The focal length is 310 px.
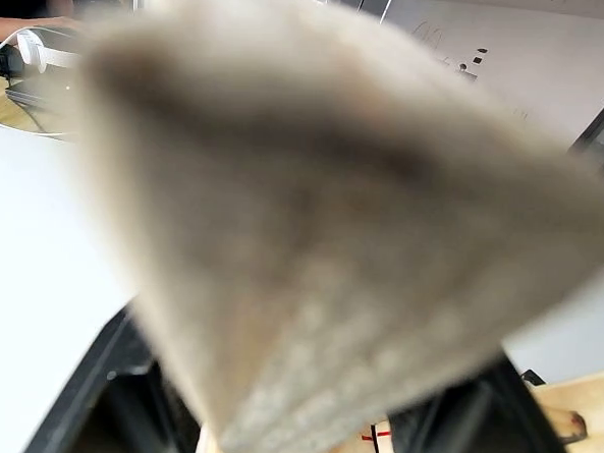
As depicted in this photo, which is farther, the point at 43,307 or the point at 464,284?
the point at 43,307

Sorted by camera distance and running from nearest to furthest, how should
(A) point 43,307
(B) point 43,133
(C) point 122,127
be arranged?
(C) point 122,127 → (A) point 43,307 → (B) point 43,133

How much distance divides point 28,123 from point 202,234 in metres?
0.531

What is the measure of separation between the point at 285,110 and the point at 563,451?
2.52 inches

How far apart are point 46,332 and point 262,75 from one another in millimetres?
267

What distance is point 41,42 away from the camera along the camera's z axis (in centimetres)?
48.8

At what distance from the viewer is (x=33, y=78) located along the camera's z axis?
0.476m

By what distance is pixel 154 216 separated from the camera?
0.133ft

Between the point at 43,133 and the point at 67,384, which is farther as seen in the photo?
the point at 43,133

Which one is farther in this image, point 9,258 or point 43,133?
point 43,133

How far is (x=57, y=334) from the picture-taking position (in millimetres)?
218

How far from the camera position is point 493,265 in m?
0.045

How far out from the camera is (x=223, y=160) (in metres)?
0.039

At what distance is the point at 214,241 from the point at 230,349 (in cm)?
2.1

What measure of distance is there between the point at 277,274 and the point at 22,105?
0.591m

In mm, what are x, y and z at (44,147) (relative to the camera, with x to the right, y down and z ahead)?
(-317, -97, 375)

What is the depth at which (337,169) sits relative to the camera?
4.0 cm

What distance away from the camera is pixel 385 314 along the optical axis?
48 mm

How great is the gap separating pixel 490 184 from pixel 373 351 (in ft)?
0.103

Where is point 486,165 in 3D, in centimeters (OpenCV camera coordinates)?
(2.5, -0.8, 4.2)

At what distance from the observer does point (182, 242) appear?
0.139 feet

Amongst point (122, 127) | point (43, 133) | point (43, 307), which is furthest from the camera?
point (43, 133)

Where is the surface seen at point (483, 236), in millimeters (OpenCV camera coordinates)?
(25, 1, 44)
